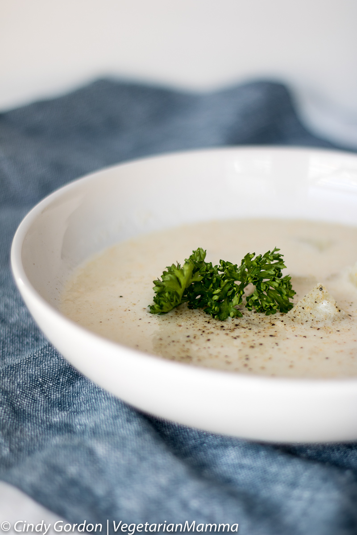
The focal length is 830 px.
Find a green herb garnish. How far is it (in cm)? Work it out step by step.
Pixel: (225, 285)
Edges: (153, 288), (290, 283)
Apparent span = √((290 - 153)² + (288 - 283)²) = 137 px
Actual span ≈ 6.2 cm
Depth = focal length · actual span / apparent span = 830 · 6.2 / 137 = 37.6 cm
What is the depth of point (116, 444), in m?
0.337
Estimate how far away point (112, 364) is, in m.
0.311
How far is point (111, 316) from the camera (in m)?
0.380
